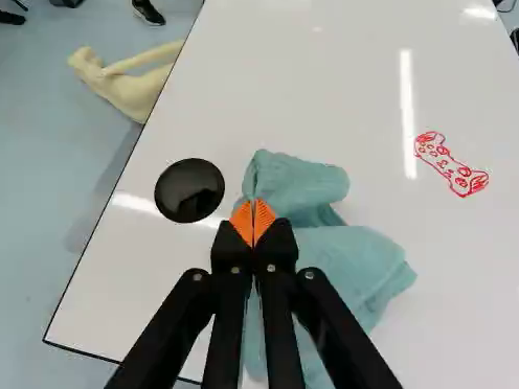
What's the black round inset located at (x=192, y=185)'s width? Reply in plain English. To grasp the black round inset located at (x=192, y=185), the gripper must open about 8.7cm.
Quick check: how far is the red scribbled drawing located at (x=466, y=180) from the black round inset located at (x=192, y=185)? Reply in plain English. The 3D distance between the red scribbled drawing located at (x=466, y=180) and the black round inset located at (x=192, y=185) comes to 35.6cm.
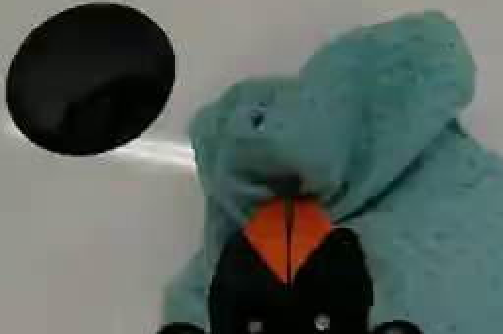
Quick check: how far is the black round inset located at (x=91, y=79) from the green towel located at (x=484, y=254)? Reply in plain English. The 3D distance between the black round inset located at (x=91, y=79) and the green towel located at (x=484, y=254) comes to 20.7cm.
